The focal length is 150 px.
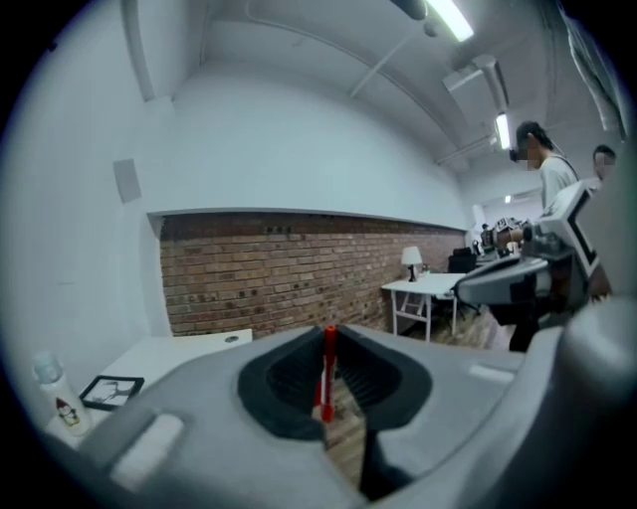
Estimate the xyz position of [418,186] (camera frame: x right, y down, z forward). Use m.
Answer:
(1.234, -0.850, 1.649)

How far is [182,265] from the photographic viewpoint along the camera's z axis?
0.679m

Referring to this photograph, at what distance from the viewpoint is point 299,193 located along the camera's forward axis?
904 mm

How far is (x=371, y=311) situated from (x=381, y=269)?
15.76 inches

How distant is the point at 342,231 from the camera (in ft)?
3.937

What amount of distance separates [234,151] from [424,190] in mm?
2169

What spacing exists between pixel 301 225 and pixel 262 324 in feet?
2.344

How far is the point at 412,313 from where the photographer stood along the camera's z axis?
115.8 cm

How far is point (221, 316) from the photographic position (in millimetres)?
751

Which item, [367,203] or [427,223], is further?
[427,223]

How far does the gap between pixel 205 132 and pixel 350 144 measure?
3.695 ft

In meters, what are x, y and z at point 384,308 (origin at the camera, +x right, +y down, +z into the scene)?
(0.602, 0.551, 1.344)

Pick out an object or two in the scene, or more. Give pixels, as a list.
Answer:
- red pen [326,384]

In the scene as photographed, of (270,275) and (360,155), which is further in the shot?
(360,155)

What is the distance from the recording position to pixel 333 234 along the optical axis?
1.157 metres

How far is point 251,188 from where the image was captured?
30.31 inches

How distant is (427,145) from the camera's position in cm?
208.6

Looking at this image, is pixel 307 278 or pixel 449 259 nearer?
pixel 307 278
